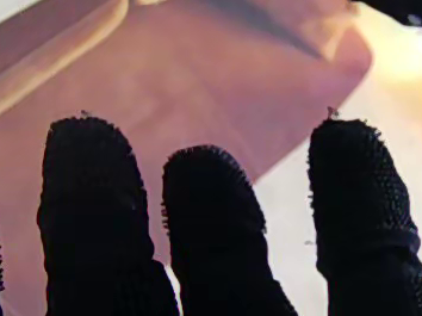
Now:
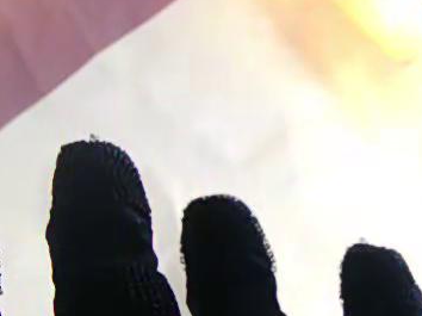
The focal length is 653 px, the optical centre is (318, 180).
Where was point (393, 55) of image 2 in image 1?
out of view
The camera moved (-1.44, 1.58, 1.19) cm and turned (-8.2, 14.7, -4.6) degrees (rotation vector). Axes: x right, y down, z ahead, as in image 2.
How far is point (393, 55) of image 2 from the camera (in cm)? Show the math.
Same point in image 1: out of view, so can't triangulate
Estimated depth ≈ 122.7 cm
